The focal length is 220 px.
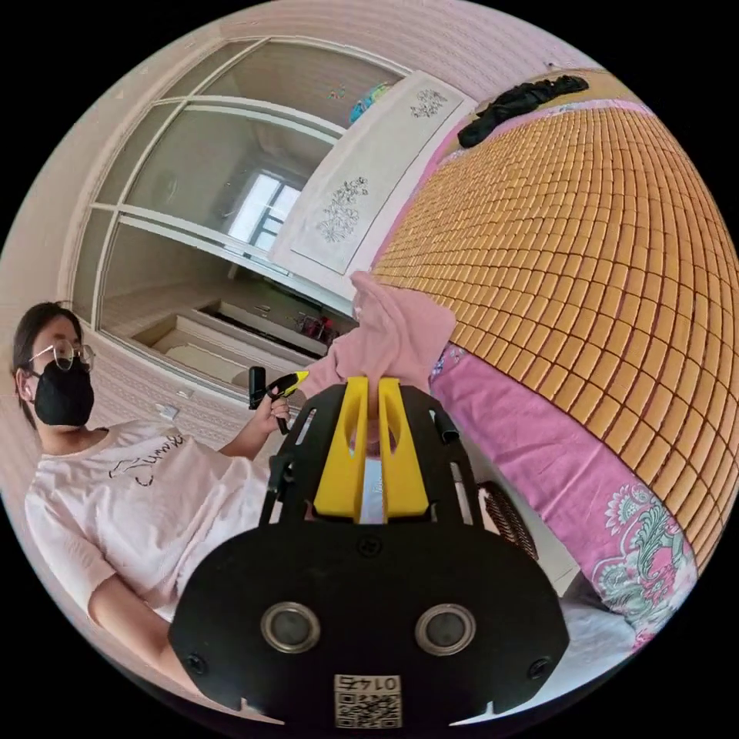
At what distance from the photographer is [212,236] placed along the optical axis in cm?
90.2

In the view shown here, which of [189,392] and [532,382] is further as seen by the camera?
[189,392]

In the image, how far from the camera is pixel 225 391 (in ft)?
4.618

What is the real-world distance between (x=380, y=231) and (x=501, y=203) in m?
0.833

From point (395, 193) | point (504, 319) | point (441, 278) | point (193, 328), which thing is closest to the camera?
point (504, 319)

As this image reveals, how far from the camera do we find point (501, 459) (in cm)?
22.6

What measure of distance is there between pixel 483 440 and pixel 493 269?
0.285m

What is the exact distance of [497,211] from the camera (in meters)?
0.337

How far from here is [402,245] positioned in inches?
29.96

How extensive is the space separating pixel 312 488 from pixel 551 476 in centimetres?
23.4

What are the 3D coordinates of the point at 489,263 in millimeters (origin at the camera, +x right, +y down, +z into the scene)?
(215, -206, 328)

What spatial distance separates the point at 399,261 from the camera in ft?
2.386

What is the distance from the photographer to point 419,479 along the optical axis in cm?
6.6

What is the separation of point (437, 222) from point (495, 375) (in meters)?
0.584

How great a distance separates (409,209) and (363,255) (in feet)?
1.116

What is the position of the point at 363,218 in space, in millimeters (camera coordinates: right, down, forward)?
(-40, -850, 979)

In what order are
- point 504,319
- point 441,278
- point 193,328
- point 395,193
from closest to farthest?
point 504,319 < point 441,278 < point 395,193 < point 193,328

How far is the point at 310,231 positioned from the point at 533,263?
3.635 feet

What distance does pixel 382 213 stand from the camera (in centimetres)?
97.6

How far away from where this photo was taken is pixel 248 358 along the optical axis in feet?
7.602

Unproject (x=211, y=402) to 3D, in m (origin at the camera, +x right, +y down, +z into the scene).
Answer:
(-1.145, 0.178, 1.300)

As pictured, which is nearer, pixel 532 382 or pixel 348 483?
pixel 348 483

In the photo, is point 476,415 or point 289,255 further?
point 289,255
